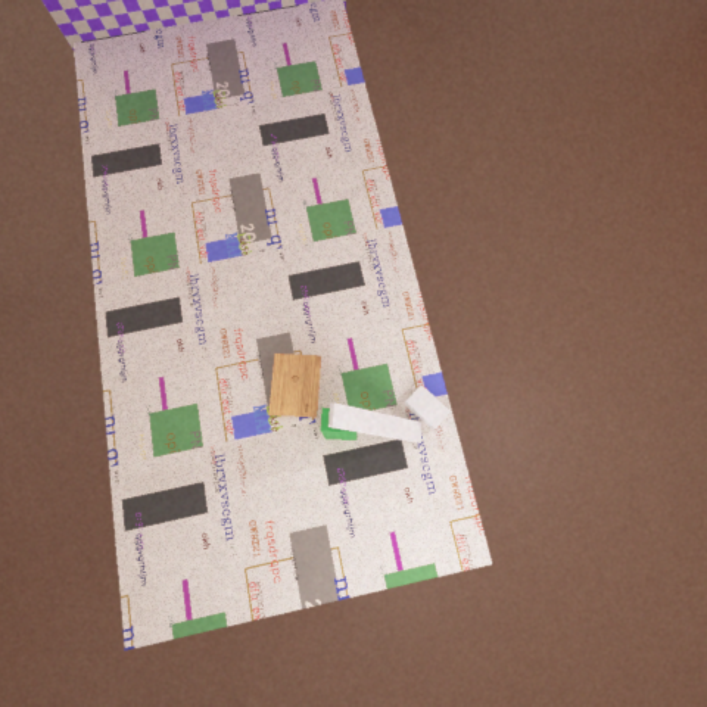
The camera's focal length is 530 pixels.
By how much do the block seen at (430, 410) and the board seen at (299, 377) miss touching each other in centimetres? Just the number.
17.6
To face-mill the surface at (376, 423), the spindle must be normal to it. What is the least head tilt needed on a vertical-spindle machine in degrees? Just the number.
47
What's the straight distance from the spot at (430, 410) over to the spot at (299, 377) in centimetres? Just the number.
27.3
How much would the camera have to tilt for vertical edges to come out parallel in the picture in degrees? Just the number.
74
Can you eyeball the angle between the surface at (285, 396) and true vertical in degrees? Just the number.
90
